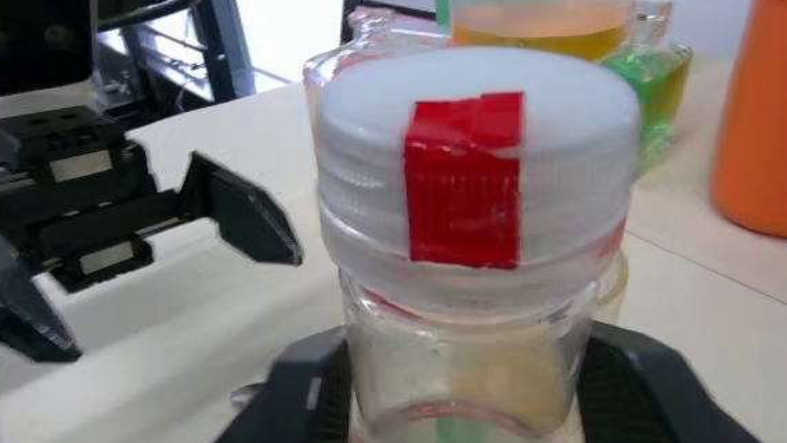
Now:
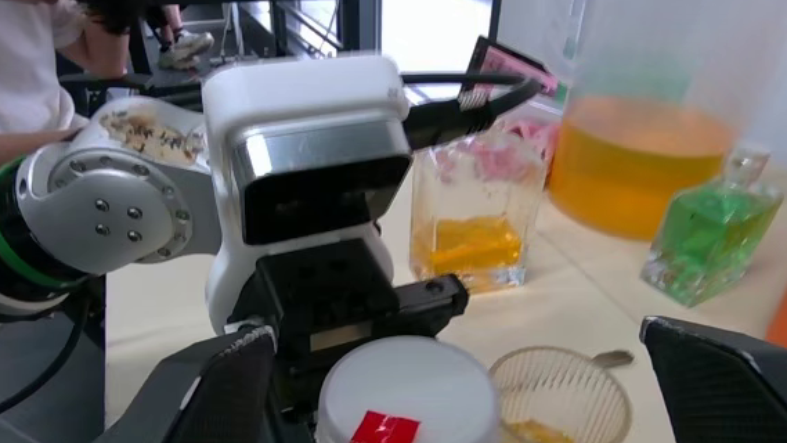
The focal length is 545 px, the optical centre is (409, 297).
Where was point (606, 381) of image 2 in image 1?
hidden
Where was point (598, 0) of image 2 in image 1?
out of view
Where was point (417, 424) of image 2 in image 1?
moved
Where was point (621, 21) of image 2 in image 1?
out of view
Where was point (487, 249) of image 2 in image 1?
hidden
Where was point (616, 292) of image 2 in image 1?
hidden
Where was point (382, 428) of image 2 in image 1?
moved
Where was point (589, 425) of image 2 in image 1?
hidden
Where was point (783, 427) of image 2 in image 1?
on the gripper
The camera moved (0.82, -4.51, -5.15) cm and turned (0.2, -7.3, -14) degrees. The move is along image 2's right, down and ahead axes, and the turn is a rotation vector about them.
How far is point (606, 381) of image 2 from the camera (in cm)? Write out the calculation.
In image 1: hidden, so can't triangulate
Depth by eye ≈ 26.3 cm
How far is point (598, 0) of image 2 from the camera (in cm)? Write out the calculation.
In image 1: out of view, so can't triangulate
Depth by eye ≈ 48.6 cm
